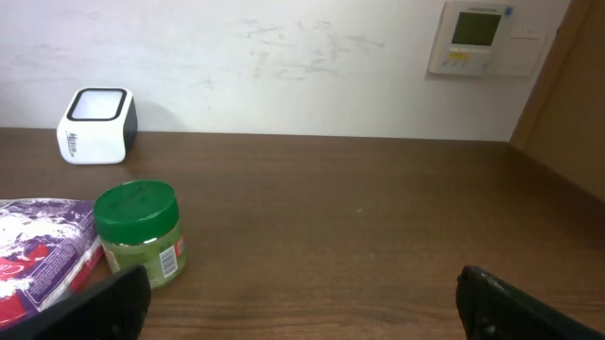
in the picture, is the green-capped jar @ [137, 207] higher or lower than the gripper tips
The green-capped jar @ [137, 207] is higher in the picture.
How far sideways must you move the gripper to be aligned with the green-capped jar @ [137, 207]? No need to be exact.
0.14m to the left to line up with the green-capped jar.
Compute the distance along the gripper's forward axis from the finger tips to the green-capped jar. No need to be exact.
I'd say 0.15m.
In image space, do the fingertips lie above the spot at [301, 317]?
Yes.
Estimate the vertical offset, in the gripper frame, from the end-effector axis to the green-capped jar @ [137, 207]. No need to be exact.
The gripper's vertical error to the green-capped jar @ [137, 207], expressed in its own frame, is 0.07m down.
